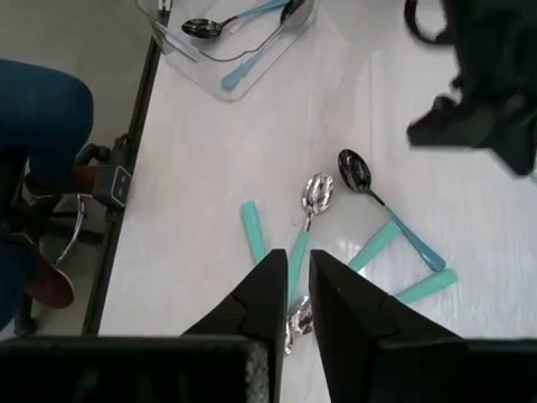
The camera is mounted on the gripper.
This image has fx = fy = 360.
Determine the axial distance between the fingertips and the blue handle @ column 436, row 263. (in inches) 12.7 in
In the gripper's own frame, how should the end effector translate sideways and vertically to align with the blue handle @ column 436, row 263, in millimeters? 218 mm to the right; 187 mm down
